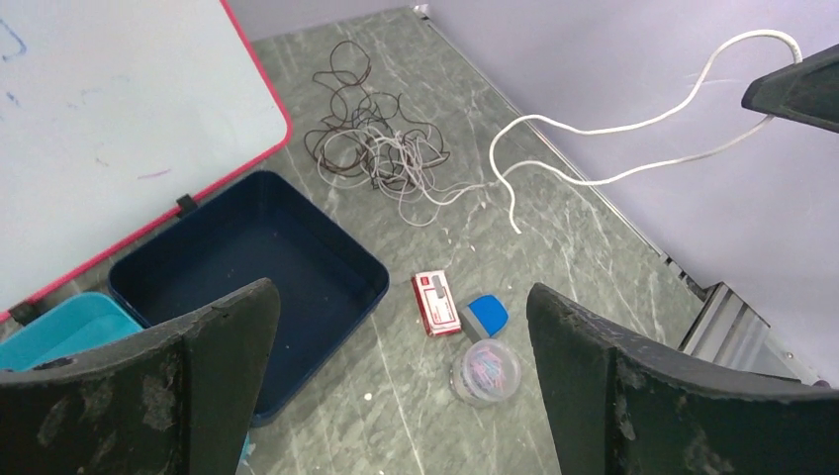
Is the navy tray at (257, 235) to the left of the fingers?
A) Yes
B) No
A)
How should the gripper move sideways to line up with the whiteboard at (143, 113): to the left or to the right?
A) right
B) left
B)
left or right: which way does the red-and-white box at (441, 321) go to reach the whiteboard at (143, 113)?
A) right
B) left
B)
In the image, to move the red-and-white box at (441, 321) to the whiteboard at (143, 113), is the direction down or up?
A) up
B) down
A)
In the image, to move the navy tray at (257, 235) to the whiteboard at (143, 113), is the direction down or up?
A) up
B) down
A)
